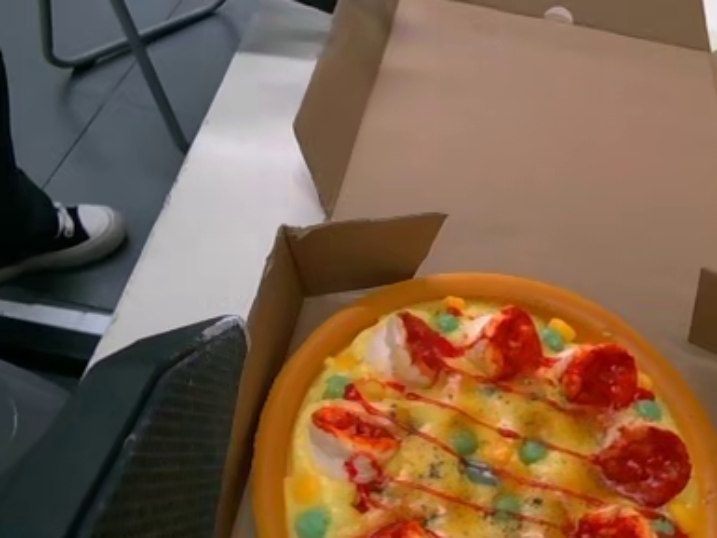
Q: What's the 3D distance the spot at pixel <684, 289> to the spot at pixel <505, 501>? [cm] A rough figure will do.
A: ~15 cm.
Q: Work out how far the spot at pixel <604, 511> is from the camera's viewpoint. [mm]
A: ~237 mm.
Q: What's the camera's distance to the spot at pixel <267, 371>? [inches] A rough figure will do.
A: ~11 in.
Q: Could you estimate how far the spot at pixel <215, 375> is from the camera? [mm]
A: ~92 mm.
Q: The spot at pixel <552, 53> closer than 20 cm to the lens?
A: No.
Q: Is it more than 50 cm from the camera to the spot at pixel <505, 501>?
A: No.
